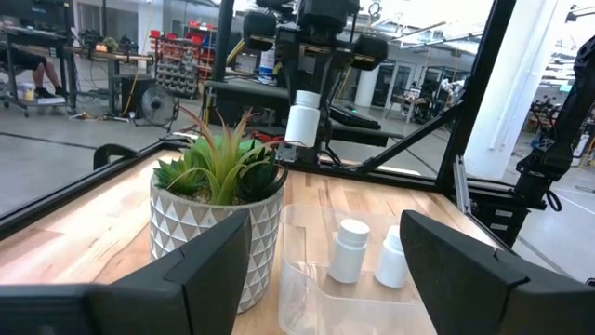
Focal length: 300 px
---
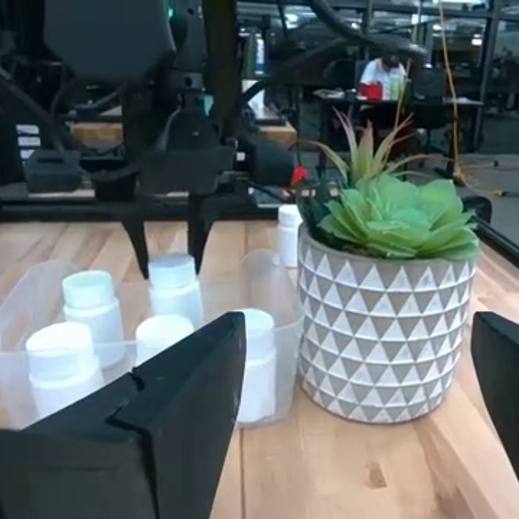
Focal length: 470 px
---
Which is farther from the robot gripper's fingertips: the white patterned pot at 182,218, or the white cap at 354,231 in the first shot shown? white cap
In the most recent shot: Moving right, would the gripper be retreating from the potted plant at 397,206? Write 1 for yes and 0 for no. 0
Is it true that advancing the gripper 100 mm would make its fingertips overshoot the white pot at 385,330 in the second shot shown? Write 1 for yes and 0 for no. 0
